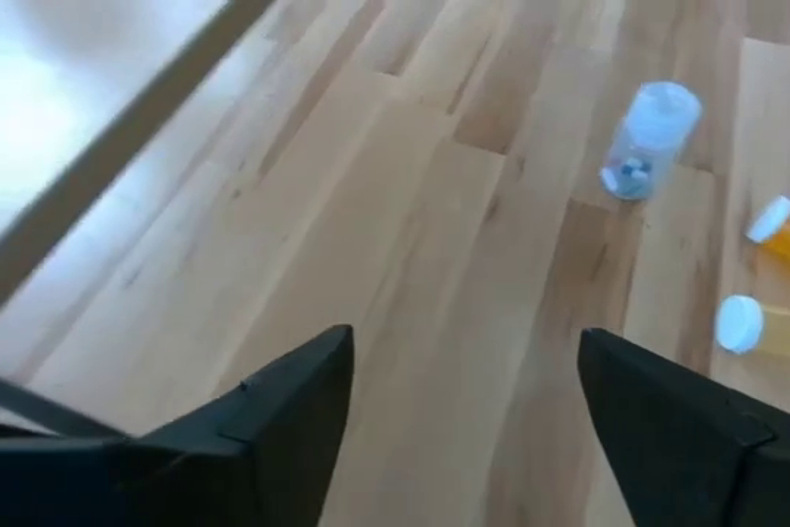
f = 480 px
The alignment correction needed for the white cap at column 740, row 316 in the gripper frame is 13.6 cm right and 4.3 cm down.
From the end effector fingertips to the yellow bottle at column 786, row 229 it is 22.5 cm.
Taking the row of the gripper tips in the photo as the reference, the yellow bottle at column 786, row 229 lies above it.
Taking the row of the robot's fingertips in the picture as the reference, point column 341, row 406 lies below it.
